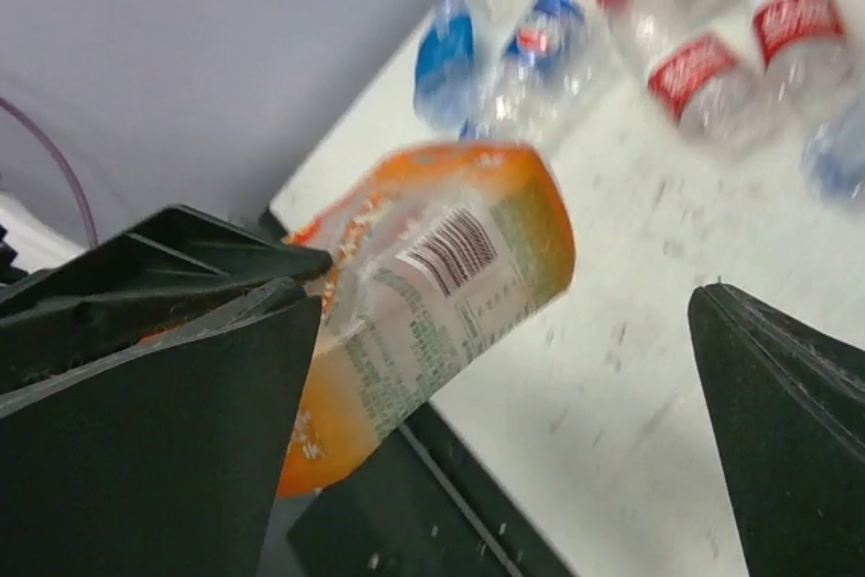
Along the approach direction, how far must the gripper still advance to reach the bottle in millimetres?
The bottle: 30 mm.
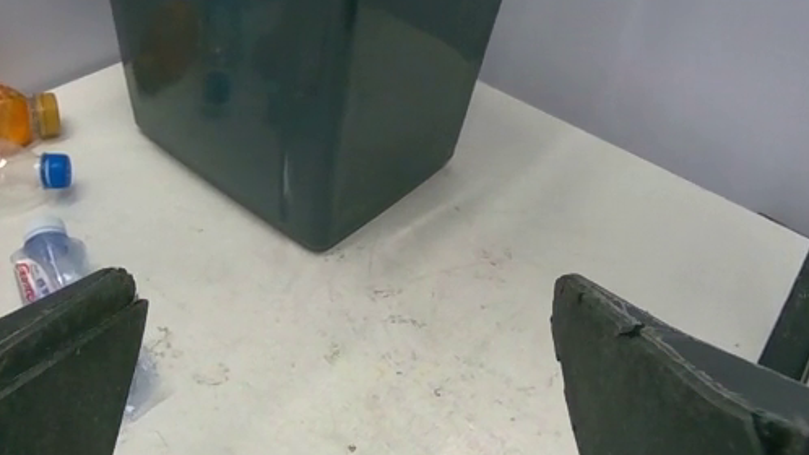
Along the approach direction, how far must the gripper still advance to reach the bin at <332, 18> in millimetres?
The bin at <332, 18>: 284 mm.
